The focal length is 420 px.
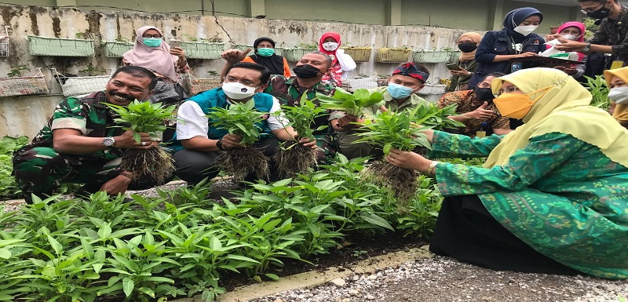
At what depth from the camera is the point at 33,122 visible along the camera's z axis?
6.38 metres

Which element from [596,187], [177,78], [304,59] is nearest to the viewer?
[596,187]

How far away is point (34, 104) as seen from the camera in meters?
6.32

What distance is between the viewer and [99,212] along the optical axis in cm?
263

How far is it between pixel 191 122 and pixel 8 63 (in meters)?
4.53

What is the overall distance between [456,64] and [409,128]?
12.5 feet

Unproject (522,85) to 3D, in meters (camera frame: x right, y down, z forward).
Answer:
(1.23, -0.39, 2.46)

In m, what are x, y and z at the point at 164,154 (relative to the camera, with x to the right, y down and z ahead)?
(-1.06, 0.02, 2.98)

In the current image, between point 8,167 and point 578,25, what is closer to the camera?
point 8,167

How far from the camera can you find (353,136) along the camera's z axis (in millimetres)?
4090

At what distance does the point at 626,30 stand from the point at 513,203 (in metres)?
3.68

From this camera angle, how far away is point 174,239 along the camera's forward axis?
2.05 m

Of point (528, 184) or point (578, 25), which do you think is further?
point (578, 25)

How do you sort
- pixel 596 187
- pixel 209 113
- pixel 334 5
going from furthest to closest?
1. pixel 334 5
2. pixel 209 113
3. pixel 596 187

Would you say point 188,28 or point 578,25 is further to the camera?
point 188,28

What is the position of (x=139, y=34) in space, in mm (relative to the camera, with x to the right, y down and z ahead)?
(-2113, -1406, 5059)

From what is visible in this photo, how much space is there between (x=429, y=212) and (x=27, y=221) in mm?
2595

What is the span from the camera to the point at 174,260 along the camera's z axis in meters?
2.13

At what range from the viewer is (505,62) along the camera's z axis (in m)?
4.91

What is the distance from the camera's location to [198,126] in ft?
10.9

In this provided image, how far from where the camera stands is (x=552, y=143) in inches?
85.7

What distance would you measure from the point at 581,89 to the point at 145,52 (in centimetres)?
451

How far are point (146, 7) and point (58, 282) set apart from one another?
8.00 m
